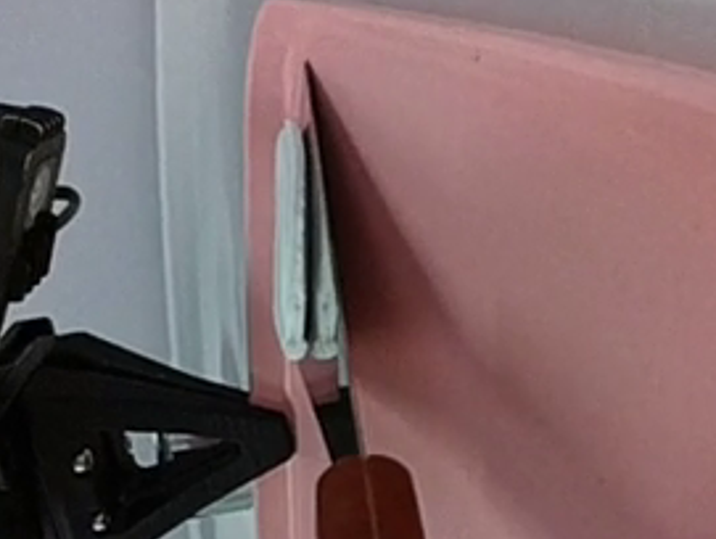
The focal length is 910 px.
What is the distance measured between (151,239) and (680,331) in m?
0.58

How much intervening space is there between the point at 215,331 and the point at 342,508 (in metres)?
0.31

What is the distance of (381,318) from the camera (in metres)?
0.19

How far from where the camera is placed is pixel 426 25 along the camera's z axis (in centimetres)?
14.7

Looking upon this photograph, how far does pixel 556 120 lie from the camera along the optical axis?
11.5 centimetres

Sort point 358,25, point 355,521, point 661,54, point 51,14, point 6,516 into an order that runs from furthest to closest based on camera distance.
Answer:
point 51,14, point 6,516, point 358,25, point 355,521, point 661,54

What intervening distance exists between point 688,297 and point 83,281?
59.0 centimetres

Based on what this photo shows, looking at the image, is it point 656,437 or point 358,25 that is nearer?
point 656,437

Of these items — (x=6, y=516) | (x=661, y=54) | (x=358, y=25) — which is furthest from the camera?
(x=6, y=516)

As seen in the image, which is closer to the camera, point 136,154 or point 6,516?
point 6,516

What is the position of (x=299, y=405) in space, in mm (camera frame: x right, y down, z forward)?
(-17, 39, 261)

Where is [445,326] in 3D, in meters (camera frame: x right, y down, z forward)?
(0.015, 0.010, 0.157)

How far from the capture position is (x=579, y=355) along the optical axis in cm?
11.4

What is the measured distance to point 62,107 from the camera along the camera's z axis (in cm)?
61.4

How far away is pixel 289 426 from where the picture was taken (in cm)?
27.0

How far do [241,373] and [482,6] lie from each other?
0.818ft

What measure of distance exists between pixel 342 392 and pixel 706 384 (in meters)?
0.14

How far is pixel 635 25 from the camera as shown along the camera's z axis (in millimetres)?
99

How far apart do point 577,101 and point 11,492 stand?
7.96 inches

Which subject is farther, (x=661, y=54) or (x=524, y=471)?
(x=524, y=471)

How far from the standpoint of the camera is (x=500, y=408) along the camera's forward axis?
0.14 m

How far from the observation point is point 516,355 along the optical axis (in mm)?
132

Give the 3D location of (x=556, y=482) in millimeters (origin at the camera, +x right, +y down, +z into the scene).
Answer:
(28, 29, 122)
